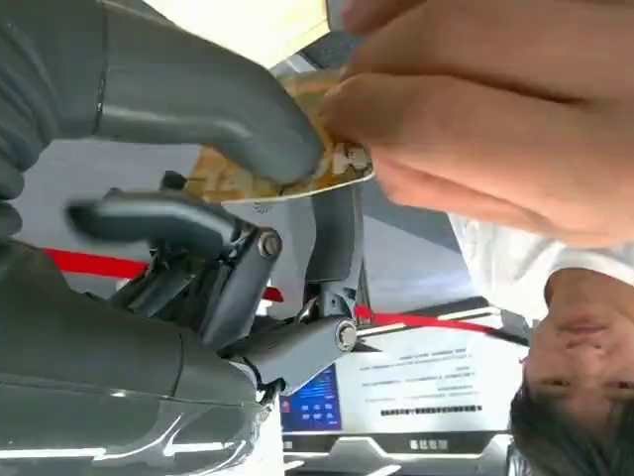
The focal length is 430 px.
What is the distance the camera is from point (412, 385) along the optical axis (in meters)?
7.67

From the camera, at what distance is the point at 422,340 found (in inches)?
301.06

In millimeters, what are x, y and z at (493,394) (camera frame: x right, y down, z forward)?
(2917, 2577, 7020)

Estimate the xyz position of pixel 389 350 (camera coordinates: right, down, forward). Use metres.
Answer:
(1.348, 2.085, 7.927)

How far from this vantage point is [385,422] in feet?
25.82

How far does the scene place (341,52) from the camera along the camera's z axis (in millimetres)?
1535

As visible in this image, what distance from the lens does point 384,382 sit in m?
7.93

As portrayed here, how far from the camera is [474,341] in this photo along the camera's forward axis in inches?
284.89

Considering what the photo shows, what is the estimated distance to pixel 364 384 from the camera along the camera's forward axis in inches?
320.64

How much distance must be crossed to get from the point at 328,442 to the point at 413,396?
2.02 m

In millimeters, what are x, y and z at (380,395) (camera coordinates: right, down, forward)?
(1191, 2930, 7960)

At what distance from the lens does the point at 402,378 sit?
7776 mm

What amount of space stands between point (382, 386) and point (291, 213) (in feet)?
23.88

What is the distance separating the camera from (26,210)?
2.48 meters
